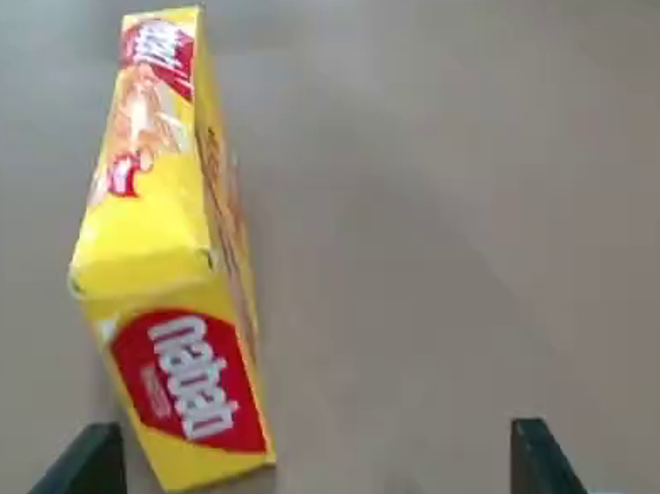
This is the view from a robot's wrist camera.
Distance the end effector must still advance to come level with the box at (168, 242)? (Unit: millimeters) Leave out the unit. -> 10
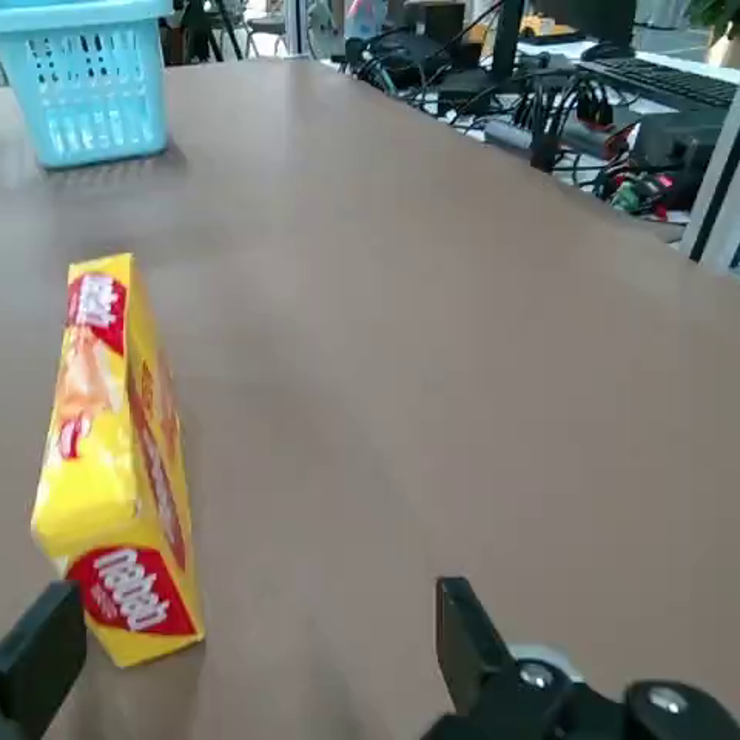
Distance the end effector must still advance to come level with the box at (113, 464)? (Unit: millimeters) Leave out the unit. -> 52
